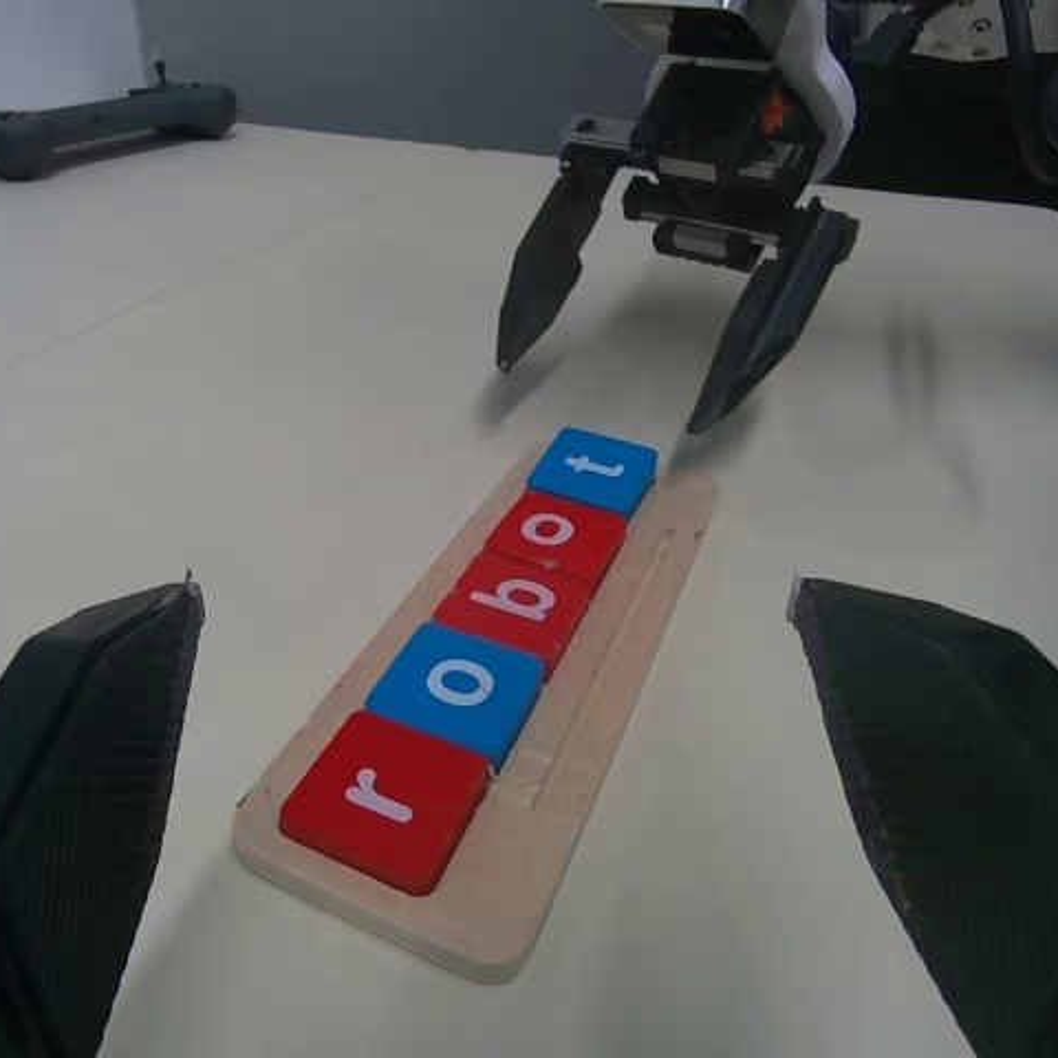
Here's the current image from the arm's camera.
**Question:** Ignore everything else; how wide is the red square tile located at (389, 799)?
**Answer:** 0.032 meters

